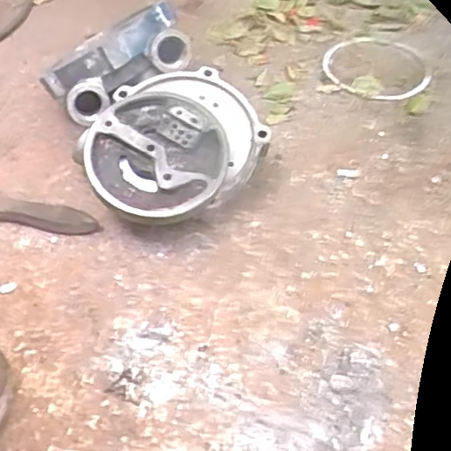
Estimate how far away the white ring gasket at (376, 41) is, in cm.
80.7
